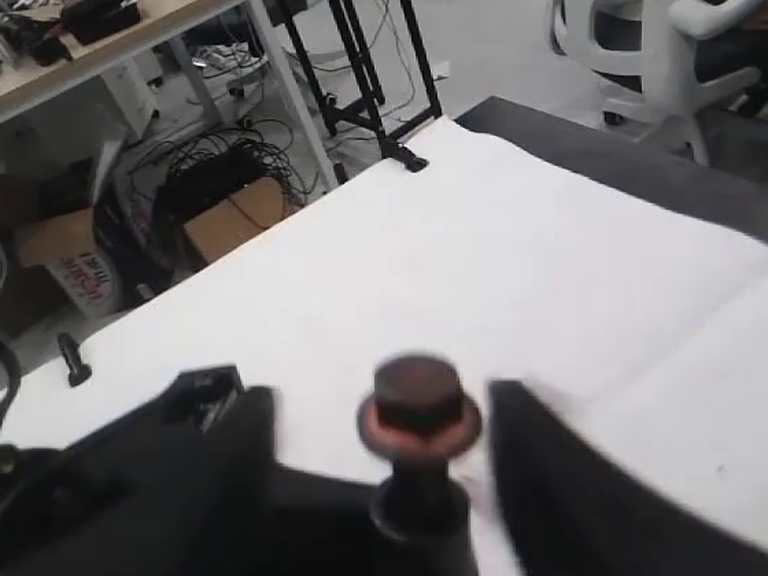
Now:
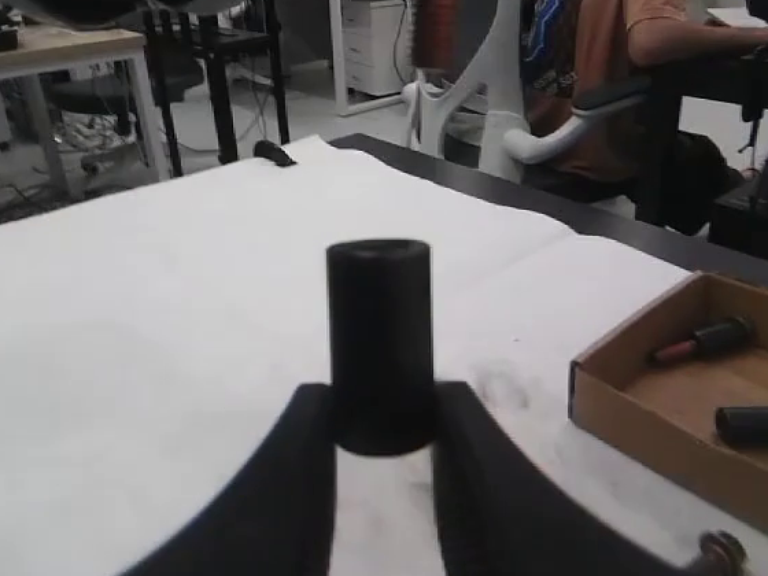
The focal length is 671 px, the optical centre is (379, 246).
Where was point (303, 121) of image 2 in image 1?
out of view
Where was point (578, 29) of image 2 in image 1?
out of view
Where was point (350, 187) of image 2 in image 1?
[491, 198]
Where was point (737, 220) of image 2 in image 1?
out of view
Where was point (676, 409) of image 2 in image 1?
out of view
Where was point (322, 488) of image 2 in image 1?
on the gripper
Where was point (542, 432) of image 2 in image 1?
out of view
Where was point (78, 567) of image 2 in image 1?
out of view
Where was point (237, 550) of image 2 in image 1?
on the gripper
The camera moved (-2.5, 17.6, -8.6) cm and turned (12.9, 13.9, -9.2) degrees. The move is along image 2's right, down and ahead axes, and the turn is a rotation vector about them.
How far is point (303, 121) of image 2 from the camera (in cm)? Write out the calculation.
Same point in image 1: out of view, so can't triangulate
Depth by eye ≈ 362.7 cm
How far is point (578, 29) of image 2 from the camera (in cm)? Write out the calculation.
Same point in image 1: out of view, so can't triangulate
Depth by eye ≈ 148.1 cm
